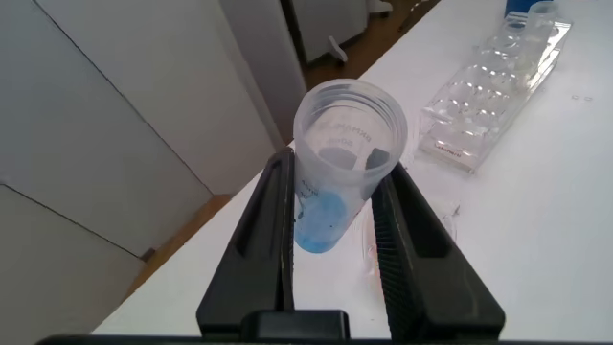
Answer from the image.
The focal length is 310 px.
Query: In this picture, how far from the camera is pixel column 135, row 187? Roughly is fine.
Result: 112 cm
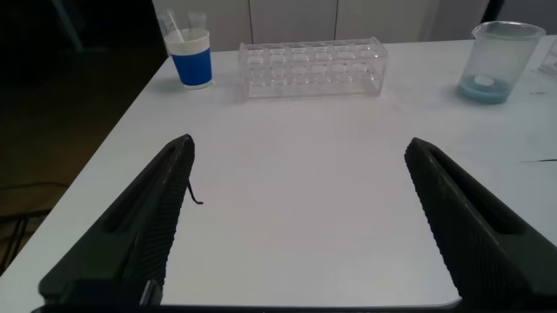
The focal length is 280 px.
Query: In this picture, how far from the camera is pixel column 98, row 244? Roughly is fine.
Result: 7 cm
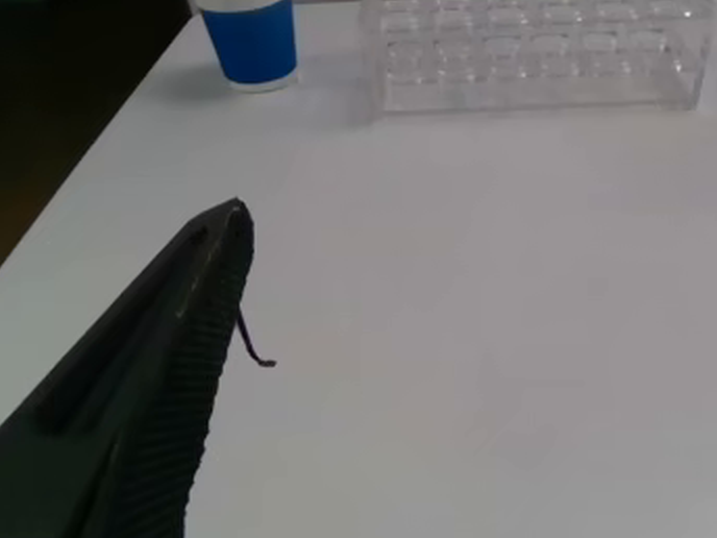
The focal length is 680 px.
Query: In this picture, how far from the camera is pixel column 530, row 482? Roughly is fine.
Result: 27 cm
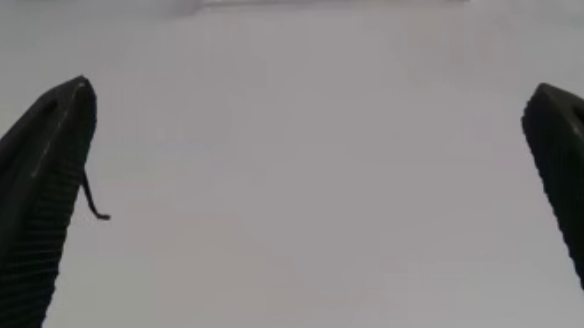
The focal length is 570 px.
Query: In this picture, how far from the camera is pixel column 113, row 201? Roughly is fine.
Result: 33 cm
